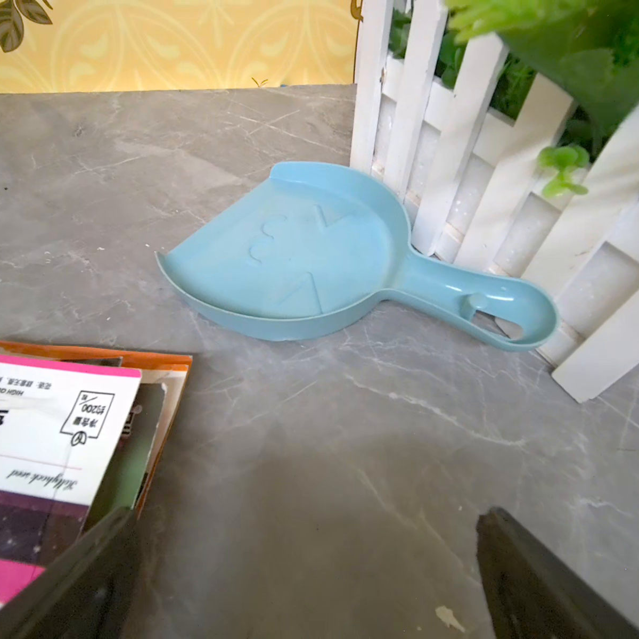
Query: Work out how much the end effector should move sideways and vertically to point at the blue scoop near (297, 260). (Unit: cm)
Result: left 0.2, then up 1.8
Query: Estimate how much forward motion is left before the fingertips draw level with the blue scoop. (Unit: cm) Number only.
Result: 15.8
